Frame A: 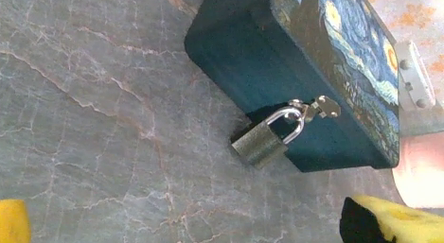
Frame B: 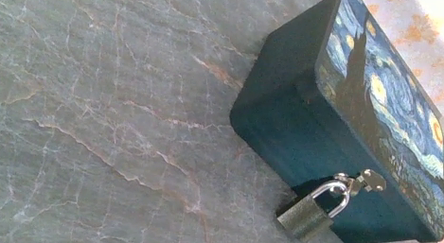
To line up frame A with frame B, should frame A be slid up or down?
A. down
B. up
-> A
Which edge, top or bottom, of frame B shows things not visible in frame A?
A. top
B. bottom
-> A
